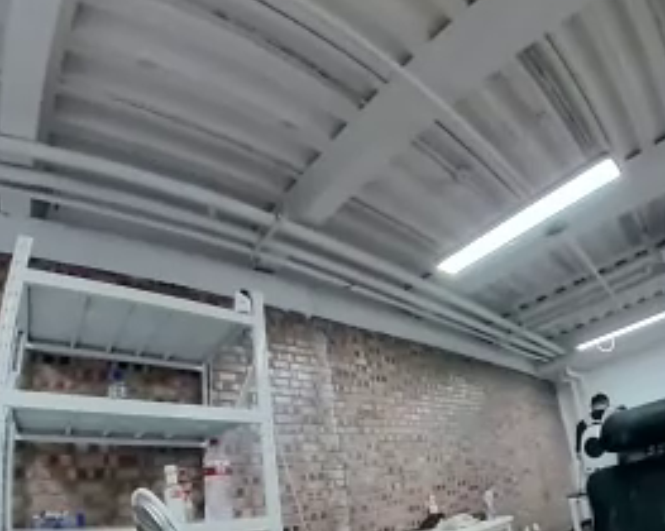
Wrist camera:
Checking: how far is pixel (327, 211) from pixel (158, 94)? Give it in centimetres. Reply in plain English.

The straight-line distance between pixel (327, 211) and pixel (158, 94) is 107.0 centimetres.

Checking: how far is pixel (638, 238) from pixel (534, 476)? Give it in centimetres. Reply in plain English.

The straight-line distance between pixel (638, 238) and pixel (534, 476) is 273.0 centimetres.

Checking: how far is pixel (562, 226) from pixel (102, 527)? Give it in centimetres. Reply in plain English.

The straight-line distance between pixel (562, 226) and pixel (102, 527) is 300.9 centimetres.

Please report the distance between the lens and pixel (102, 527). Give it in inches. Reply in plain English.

Pixel (102, 527) is at a depth of 47.8 inches.

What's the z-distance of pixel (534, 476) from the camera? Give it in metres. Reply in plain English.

Pixel (534, 476) appears at a camera distance of 3.551 metres.

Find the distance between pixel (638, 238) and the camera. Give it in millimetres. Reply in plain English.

Pixel (638, 238) has a depth from the camera of 3185 millimetres.

